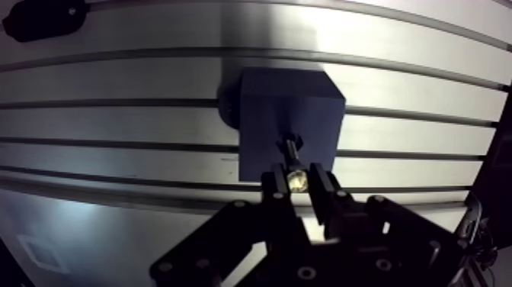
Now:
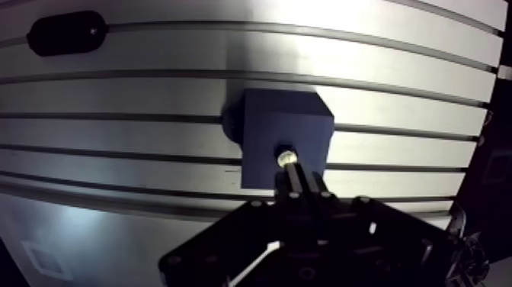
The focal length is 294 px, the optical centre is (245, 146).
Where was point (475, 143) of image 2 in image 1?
[494, 130]
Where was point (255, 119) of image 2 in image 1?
[253, 101]
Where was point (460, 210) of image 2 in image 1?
[476, 200]
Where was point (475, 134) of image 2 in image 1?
[494, 120]
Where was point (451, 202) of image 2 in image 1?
[467, 192]
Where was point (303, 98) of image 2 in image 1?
[309, 77]
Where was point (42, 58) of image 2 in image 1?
[22, 44]
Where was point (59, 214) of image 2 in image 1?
[54, 207]
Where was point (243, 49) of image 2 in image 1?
[240, 23]
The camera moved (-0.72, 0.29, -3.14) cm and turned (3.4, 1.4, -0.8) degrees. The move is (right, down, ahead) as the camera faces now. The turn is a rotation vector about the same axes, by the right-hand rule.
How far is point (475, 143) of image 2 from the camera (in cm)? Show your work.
In image 1: (494, 130)
Lens distortion: too large to triangulate
Depth by eye ≈ 31.6 cm
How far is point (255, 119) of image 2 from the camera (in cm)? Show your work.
In image 1: (253, 101)
Lens distortion: small
Corrected for the turn = (253, 101) rotated by (-3.4, -1.4, 0.8) degrees = (246, 119)
Disparity in x = 246 − 255 = -9 px, too small to triangulate
Depth by eye ≈ 23.3 cm
